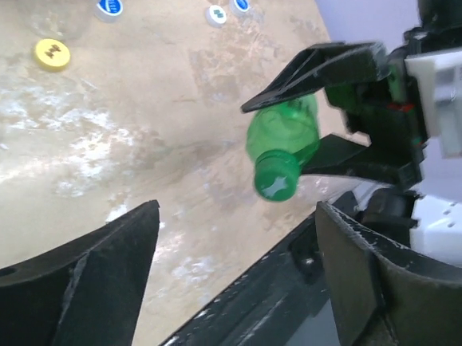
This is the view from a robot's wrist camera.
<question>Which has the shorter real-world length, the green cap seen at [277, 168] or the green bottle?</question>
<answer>the green cap</answer>
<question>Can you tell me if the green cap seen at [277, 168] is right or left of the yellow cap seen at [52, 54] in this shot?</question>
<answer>right</answer>
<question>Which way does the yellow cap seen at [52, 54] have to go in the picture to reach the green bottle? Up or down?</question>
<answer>down</answer>
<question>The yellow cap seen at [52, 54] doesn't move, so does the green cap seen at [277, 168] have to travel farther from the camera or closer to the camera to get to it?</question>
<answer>farther</answer>
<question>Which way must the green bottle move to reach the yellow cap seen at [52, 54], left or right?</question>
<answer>left</answer>
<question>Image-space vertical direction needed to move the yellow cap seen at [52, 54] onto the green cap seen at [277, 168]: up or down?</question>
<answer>down</answer>
